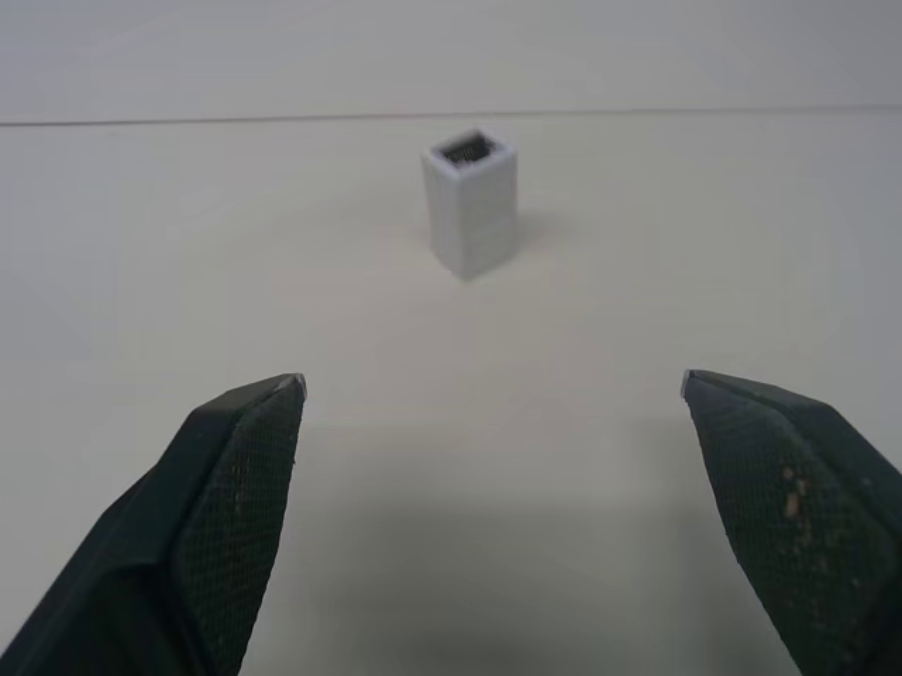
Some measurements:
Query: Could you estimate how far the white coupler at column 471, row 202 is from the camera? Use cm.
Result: 14.8 centimetres
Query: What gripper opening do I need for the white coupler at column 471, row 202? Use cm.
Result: 2.6 centimetres
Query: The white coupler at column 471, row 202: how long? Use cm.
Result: 4.1 centimetres
